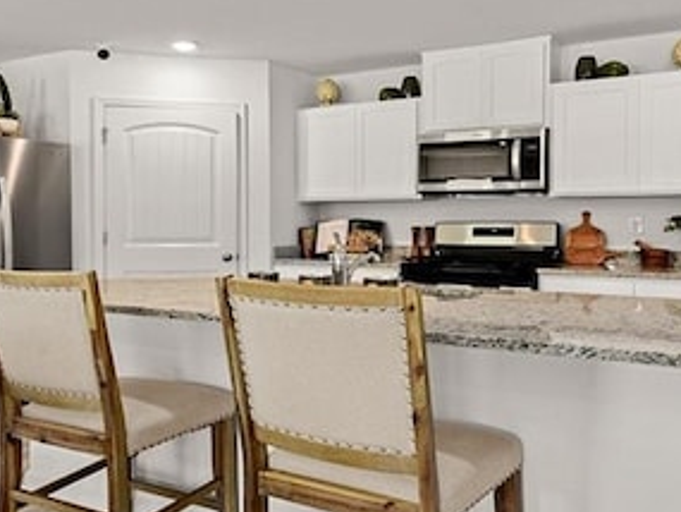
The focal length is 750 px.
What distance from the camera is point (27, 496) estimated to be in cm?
211

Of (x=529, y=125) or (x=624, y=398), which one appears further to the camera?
(x=529, y=125)

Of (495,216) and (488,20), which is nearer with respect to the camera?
(488,20)

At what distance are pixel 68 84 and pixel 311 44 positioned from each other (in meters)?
1.60

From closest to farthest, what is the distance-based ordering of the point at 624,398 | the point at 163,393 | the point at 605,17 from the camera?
1. the point at 624,398
2. the point at 163,393
3. the point at 605,17

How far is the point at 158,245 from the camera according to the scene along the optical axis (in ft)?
16.1

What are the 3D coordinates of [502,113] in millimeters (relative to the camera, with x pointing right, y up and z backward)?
(980, 871, -4587)

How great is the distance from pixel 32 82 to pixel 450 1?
286 cm

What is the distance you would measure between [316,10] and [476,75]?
1.27 metres

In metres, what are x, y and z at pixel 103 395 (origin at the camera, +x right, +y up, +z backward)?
(-0.61, -0.36, -1.91)

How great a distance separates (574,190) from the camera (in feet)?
14.7

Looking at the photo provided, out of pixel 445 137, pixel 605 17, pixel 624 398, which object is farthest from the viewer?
pixel 445 137

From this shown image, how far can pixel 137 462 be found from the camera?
8.69ft

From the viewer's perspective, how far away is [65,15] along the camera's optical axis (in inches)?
149

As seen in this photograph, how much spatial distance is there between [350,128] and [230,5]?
5.38 feet

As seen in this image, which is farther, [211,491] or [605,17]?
[605,17]

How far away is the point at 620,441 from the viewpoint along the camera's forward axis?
73.6 inches

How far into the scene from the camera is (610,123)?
435 cm

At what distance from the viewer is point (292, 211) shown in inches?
213

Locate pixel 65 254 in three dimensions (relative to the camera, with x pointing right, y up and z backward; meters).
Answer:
(-1.70, 0.01, -4.52)

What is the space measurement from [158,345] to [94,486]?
2.01 feet

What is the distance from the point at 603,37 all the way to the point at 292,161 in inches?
86.6

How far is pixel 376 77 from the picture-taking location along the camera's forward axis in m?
5.45
